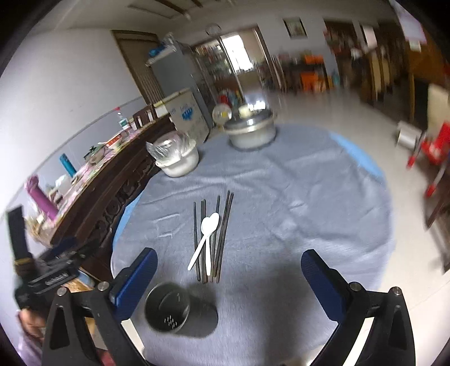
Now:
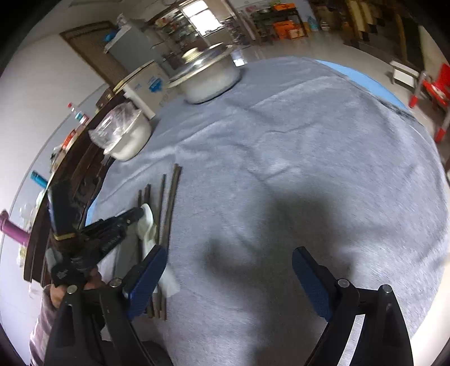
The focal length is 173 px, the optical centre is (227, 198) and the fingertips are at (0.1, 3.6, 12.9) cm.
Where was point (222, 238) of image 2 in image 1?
[263, 235]
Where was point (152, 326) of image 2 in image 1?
[205, 289]
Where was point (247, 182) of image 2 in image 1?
[278, 208]
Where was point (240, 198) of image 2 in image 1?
[274, 216]
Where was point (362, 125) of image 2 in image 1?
[347, 185]
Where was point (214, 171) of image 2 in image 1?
[258, 200]
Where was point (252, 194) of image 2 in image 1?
[281, 214]
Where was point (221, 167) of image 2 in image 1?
[262, 198]
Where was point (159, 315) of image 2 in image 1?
[213, 280]
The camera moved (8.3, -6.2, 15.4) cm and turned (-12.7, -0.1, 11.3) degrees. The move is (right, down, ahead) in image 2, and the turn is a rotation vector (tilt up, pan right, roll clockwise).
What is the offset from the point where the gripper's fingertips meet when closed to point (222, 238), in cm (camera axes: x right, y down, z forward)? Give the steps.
Same point in image 1: (263, 235)
Lens distortion: small
Without the rotation = (263, 235) rotated by (12.7, 0.1, -11.3) degrees = (265, 189)
Disparity in y = 189 − 238 = -49 px
Pixels from centre = 189 − 198 = -9 px
Depth = (focal length × move down − pixels from centre × move ahead) ÷ disparity = (173 × (-6.2) − (-9) × 15.4) ÷ (-49) = (-1072.6 − (-138.6)) ÷ (-49) = -934 ÷ (-49) = 19.1 cm
Right of the camera = (x − centre x) × depth ÷ focal length = (222 − 227) × 19.1 ÷ 173 = -0.6 cm
Down from the camera = (y − centre y) × depth ÷ focal length = (238 − 198) × 19.1 ÷ 173 = 4.4 cm
From the fingertips = (right, down, depth) − fingertips = (-0.6, 4.4, 19.1) − (0.1, 3.6, 12.9) = (-0.7, 0.8, 6.2) cm
Would the fingertips close on that exact spot? no
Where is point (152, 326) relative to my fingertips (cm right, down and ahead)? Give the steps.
Same point in image 1: (205, 289)
Lens distortion: too large to triangulate
Depth ≈ 16.8 cm
Right of the camera ≈ -10.1 cm
Down from the camera ≈ 17.0 cm
From the fingertips = (right, down, depth) − fingertips = (-10.1, 17.0, 16.8) − (0.1, 3.6, 12.9) = (-10.2, 13.4, 3.9) cm
Would the fingertips close on that exact spot? no
